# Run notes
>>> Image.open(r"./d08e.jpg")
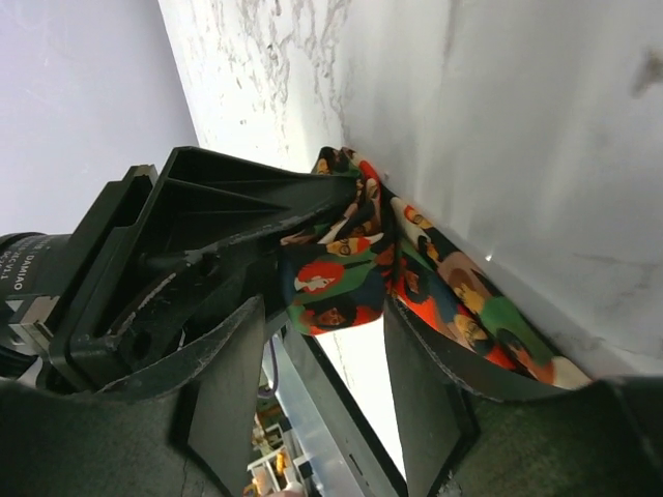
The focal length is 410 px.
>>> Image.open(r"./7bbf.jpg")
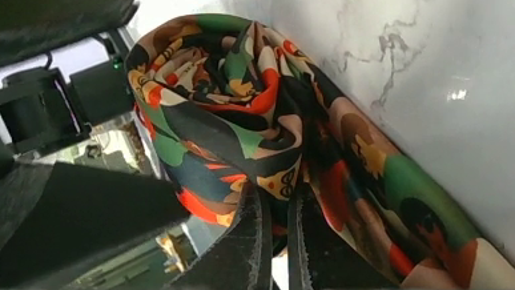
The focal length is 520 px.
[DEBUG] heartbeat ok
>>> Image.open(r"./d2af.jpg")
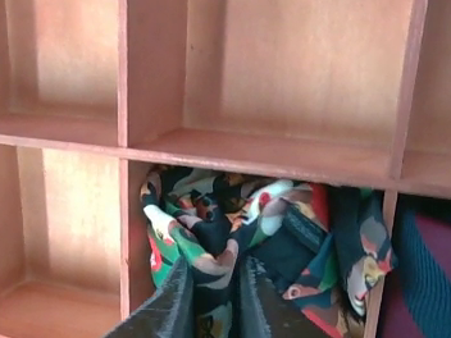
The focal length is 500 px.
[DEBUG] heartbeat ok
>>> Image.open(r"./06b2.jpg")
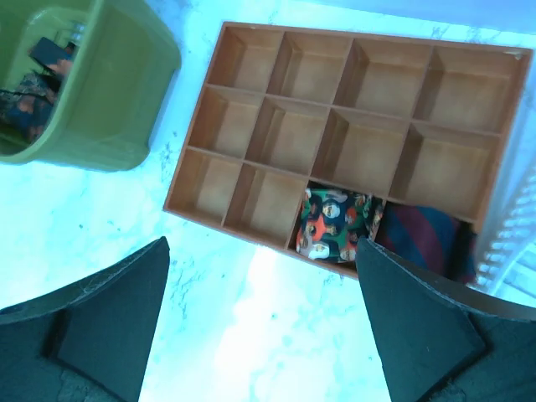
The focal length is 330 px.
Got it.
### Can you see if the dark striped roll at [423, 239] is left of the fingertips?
No

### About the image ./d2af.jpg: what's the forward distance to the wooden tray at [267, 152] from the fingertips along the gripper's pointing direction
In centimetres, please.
3.7 centimeters

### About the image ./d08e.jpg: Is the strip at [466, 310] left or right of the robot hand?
Right

